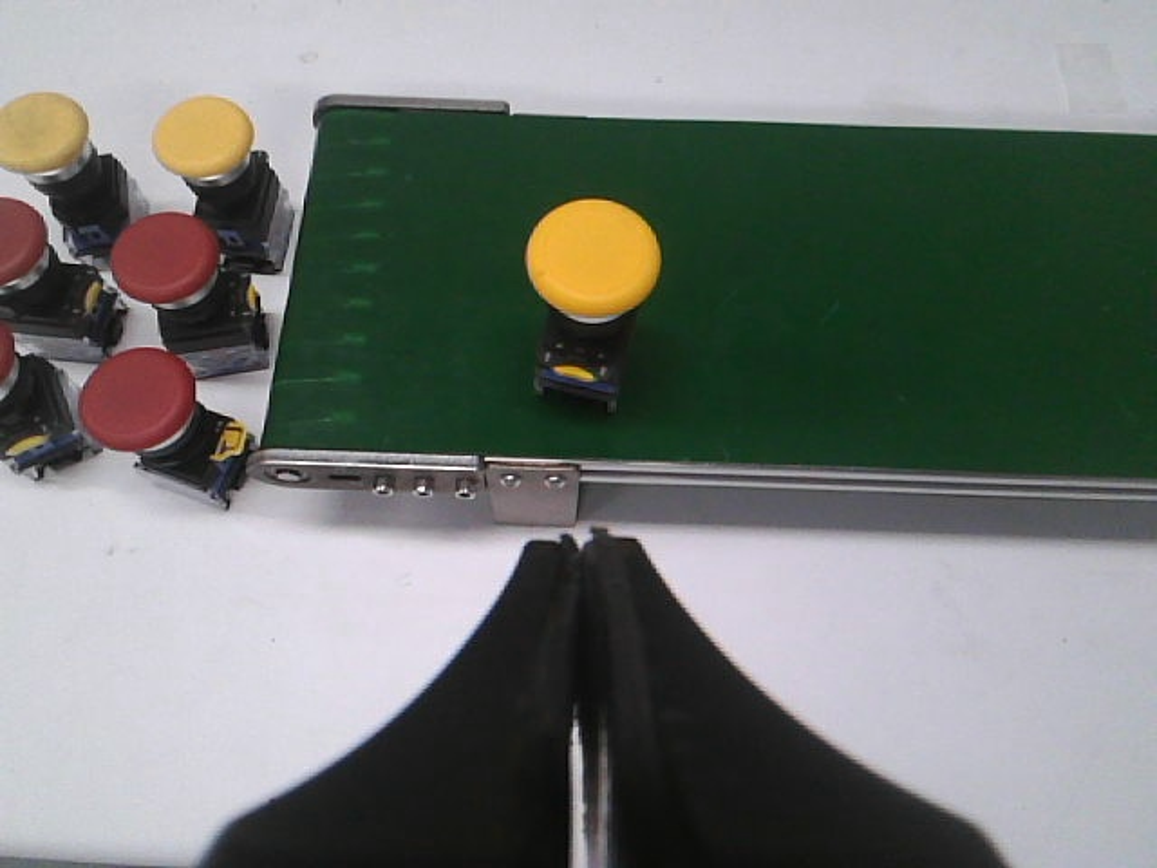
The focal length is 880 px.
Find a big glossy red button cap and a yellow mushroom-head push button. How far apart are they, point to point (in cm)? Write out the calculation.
Big glossy red button cap: pixel (22, 226), depth ≈ 32.9 cm
Yellow mushroom-head push button: pixel (592, 252), depth ≈ 26.6 cm
Difference across the image ≈ 21.0 cm
Depth difference = 32.9 - 26.6 = 6.3 cm
Straight-line distance = √(difference across the image² + depth difference²) = √(21.0² + 6.3²) = 21.9 cm
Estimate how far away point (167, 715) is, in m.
0.33
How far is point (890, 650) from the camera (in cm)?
35.2
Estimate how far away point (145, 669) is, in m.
0.34
